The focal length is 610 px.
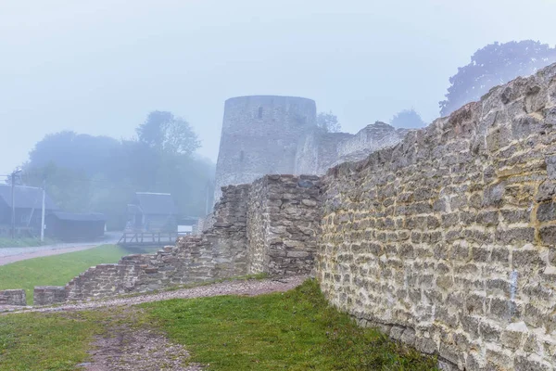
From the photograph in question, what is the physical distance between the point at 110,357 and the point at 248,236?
929 centimetres

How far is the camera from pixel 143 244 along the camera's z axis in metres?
43.4

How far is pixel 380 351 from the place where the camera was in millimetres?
6211

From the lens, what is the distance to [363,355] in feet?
20.3

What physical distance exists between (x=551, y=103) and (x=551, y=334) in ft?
4.99

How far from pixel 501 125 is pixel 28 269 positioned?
25518mm

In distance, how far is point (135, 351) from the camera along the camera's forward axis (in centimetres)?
746

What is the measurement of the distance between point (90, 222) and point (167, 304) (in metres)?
53.7

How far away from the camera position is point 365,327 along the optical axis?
290 inches

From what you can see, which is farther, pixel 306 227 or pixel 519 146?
pixel 306 227

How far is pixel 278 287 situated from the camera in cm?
1146

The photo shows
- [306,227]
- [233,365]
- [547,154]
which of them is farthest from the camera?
[306,227]

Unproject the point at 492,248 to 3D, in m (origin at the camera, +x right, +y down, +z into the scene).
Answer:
(1.65, 0.48, 4.66)

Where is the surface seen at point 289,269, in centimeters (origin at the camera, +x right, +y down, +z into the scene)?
(25, 184, 1332)

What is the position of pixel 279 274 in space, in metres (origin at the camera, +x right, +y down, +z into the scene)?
(0.03, 1.93, 13.23)

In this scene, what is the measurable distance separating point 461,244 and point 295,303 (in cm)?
475

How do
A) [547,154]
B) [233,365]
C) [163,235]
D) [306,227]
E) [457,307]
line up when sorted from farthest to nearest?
1. [163,235]
2. [306,227]
3. [233,365]
4. [457,307]
5. [547,154]

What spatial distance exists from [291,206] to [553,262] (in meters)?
9.70

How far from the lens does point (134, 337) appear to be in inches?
331

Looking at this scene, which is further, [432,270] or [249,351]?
[249,351]

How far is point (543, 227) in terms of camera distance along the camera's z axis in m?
4.05

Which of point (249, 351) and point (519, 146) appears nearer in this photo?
point (519, 146)

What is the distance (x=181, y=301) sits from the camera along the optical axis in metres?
10.9
